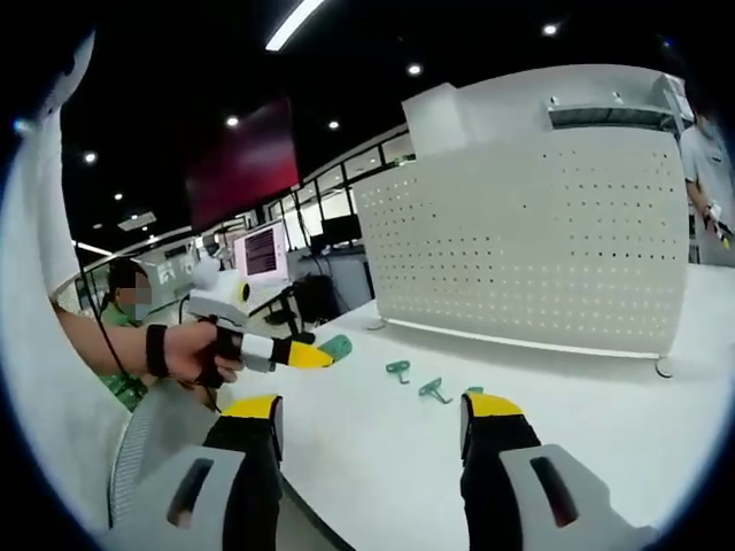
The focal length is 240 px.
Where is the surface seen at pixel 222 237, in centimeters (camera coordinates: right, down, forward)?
(-323.0, -102.2, 449.0)

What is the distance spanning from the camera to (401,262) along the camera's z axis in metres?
0.549

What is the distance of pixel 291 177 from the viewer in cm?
65.6

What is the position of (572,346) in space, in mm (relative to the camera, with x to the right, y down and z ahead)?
(359, 111, 312)

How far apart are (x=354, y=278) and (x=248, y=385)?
208.8 centimetres

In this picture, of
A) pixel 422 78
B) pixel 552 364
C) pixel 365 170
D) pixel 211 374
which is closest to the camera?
pixel 211 374

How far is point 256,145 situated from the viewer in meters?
0.651

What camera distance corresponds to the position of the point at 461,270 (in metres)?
0.446

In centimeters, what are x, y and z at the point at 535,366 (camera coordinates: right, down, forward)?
(27.4, 13.8, 32.1)

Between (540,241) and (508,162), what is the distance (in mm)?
138

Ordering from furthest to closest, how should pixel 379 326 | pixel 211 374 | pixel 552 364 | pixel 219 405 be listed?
pixel 379 326
pixel 219 405
pixel 552 364
pixel 211 374

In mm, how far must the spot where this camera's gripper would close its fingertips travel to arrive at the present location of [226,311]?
199

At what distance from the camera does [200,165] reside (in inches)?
28.58

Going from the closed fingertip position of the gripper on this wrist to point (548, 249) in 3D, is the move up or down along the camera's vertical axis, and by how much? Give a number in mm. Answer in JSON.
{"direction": "up", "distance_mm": 111}

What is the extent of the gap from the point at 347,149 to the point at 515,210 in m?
4.625

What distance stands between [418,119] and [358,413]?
3124mm

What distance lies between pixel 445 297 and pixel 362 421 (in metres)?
0.300

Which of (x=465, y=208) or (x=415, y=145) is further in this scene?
(x=415, y=145)

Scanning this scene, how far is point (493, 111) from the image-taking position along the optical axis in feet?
6.550

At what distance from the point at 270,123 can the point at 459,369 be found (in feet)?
2.839

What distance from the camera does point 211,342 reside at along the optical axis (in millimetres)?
219

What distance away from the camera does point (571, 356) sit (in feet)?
0.993

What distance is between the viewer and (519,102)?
68.10 inches

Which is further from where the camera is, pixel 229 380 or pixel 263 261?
pixel 263 261

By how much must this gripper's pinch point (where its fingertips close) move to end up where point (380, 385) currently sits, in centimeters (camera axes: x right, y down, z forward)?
(0.5, 11.9, 26.6)

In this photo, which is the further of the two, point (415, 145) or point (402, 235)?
point (415, 145)

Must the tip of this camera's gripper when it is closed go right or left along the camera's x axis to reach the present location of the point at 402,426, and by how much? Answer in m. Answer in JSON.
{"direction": "right", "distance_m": 0.032}
